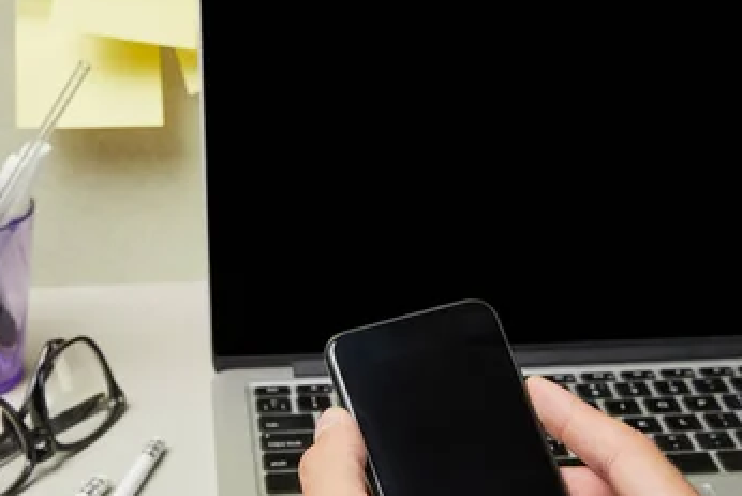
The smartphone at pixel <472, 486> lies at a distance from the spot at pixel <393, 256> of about 20 centimetres.
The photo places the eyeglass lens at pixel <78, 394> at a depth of 89 centimetres.
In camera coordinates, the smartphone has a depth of 71 centimetres.
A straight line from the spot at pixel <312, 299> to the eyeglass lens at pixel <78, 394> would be 12 centimetres long.
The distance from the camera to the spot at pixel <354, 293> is 88 centimetres.
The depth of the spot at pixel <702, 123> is 88 centimetres.
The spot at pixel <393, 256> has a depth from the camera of 88 centimetres.
